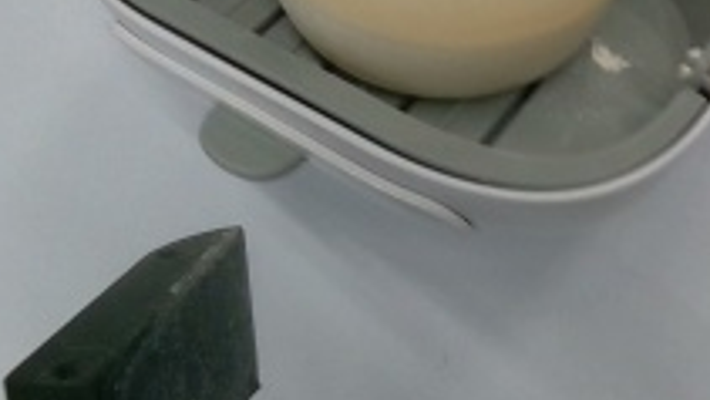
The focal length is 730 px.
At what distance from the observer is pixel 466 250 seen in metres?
0.17

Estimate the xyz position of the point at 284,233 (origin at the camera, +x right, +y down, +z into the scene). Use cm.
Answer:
(-1.7, 0.9, 18.8)

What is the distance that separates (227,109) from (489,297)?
8.5 cm

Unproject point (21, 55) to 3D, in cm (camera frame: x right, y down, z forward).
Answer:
(-9.3, -4.1, 22.8)

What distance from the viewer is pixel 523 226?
0.17 m

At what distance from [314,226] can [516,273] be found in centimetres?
5.2

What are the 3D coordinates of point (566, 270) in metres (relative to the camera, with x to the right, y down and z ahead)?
(0.048, 0.016, 0.161)

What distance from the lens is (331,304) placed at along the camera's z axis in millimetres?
180

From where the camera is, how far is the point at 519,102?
0.515 ft

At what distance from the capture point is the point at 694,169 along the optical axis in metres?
0.15

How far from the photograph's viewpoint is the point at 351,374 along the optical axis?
175 millimetres

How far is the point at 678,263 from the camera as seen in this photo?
152 millimetres

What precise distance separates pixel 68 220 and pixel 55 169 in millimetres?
15

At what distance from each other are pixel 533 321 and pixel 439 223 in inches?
1.27

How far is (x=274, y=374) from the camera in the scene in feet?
0.60

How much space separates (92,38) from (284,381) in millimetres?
112

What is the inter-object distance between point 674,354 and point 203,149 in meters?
0.13

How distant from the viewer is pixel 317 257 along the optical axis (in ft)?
0.60

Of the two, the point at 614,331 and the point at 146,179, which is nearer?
the point at 614,331
